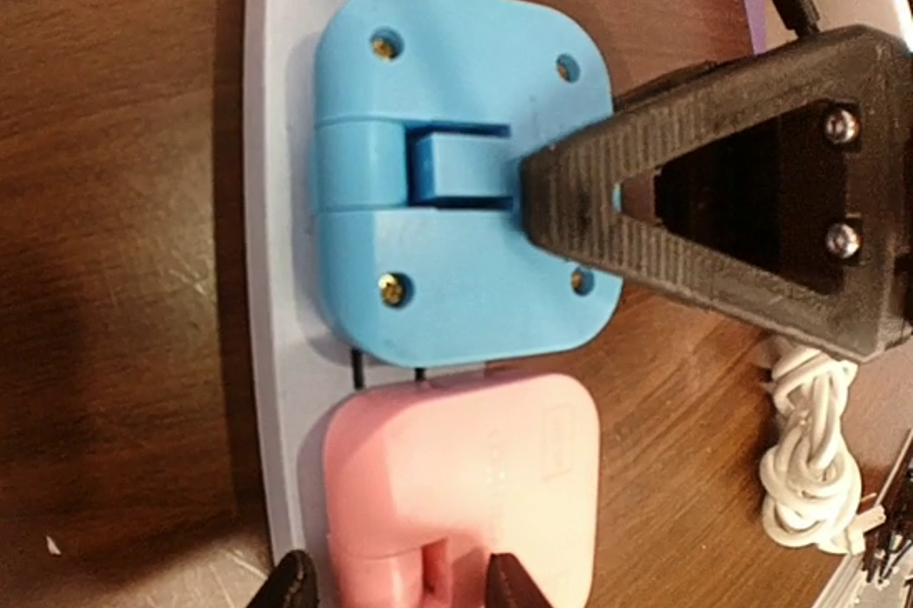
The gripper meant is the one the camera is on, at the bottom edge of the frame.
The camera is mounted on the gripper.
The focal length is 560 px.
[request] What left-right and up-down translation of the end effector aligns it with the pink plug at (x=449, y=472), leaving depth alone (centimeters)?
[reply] right by 0.8 centimetres / up by 2.1 centimetres
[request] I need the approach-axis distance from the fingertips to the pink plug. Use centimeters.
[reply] 0.7 centimetres
